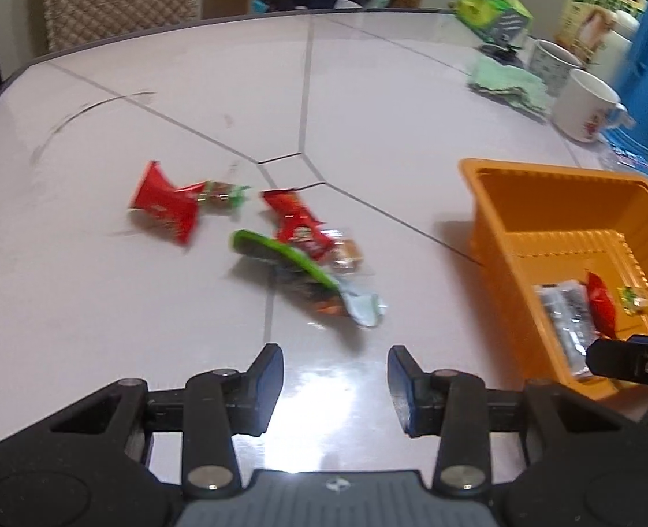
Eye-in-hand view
Guess how far the point @ (x=285, y=259) is from the lens. Answer in m.
Answer:
About 0.289 meters
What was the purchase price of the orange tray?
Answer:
The price of the tray cannot be determined from the photo.
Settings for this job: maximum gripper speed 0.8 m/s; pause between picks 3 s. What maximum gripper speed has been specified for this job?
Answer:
0.8 m/s.
closer one? the point @ (x=222, y=193) / pixel (x=493, y=18)
Answer:
The point @ (x=222, y=193)
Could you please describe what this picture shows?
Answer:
A black two-fingered gripper faces a pale table holding small wrapped items, a green-handled utensil and an orange tray with more packets inside, with mugs and a green cloth in the background.
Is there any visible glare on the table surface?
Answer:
Yes, a bright reflection is visible on the table between the gripper's fingers.
Kindly provide the distance between the larger red packet @ (x=164, y=204) and the orange tray @ (x=487, y=207). Answer in m.
Answer:
About 0.240 meters
